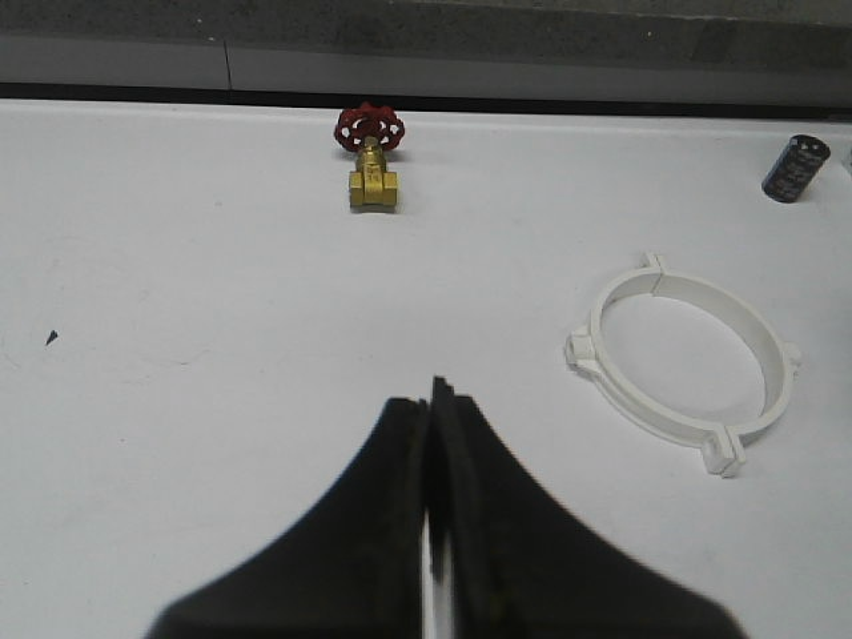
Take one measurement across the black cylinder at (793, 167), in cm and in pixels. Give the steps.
True size ~ 2.7 cm
Edges: (779, 157), (809, 179)
Size in the image = sqrt((809 - 779)**2 + (179 - 157)**2) = 37 px
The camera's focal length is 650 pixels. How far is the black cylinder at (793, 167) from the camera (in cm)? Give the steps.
Depth = focal length * true size / size in the image = 650 * 2.7 / 37 = 47.4 cm
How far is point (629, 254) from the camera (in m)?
0.465
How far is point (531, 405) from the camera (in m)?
0.378
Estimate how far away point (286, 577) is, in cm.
6.3
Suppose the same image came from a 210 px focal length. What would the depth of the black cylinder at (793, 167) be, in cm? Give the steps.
Depth = focal length * true size / size in the image = 210 * 2.7 / 37 = 15.3 cm
